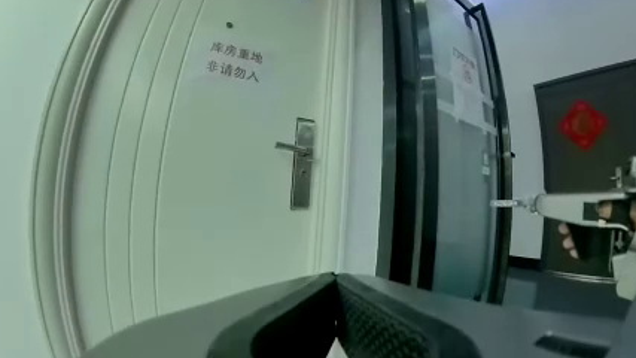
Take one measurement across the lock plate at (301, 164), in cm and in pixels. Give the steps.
Real size ≈ 32.5 cm
Opposite edges: (295, 123), (295, 209)
Size in pixels = 209 - 123 = 86 px
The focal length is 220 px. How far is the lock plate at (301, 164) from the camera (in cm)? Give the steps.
Distance from the camera = focal length · real size / size in pixels = 220 · 32.5 / 86 = 83.1 cm
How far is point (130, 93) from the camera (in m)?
0.55
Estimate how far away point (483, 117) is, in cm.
127.7
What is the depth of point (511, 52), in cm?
334.9
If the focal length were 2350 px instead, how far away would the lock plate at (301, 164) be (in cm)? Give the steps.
Distance from the camera = focal length · real size / size in pixels = 2350 · 32.5 / 86 = 888.1 cm
